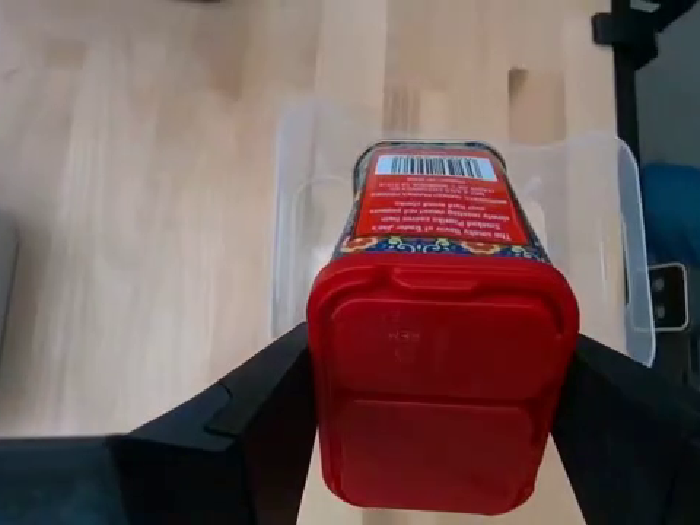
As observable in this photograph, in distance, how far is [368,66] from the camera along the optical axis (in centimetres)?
32.8

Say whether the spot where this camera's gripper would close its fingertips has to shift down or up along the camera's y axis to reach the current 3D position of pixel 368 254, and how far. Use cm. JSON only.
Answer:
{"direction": "up", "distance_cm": 2.1}

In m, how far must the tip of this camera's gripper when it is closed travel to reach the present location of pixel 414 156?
0.05

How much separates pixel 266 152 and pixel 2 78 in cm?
15.6

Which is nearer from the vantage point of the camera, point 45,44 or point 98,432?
point 98,432

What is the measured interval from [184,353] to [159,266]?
0.05 meters

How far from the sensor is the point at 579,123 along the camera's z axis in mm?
347

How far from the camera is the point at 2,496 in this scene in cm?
3.8

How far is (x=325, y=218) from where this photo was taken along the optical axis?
0.30 meters

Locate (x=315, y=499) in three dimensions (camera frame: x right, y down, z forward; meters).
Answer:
(-0.019, 0.136, 0.271)

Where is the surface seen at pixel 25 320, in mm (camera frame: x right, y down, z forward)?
(-176, 31, 267)

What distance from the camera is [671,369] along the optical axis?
294 mm

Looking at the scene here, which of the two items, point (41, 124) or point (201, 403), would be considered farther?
point (41, 124)

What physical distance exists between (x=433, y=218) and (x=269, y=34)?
0.28m

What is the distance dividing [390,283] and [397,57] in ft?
0.98

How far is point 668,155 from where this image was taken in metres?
1.31

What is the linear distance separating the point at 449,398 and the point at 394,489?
0.089 ft

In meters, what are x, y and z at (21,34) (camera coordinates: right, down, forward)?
(-0.197, -0.137, 0.297)

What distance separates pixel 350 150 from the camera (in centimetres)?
31.5

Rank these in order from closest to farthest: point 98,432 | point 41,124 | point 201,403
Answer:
point 201,403 → point 98,432 → point 41,124

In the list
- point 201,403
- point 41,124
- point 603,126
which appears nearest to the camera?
point 201,403

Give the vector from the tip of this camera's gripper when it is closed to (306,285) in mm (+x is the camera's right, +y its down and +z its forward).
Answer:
(-43, -6, 185)

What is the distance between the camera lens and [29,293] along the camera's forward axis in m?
0.27

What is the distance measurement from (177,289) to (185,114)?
0.362ft

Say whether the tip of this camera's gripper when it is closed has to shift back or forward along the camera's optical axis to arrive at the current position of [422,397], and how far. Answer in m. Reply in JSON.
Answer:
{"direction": "back", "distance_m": 0.025}

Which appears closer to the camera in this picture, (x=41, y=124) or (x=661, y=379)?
(x=661, y=379)

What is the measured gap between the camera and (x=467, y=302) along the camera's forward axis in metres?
0.07
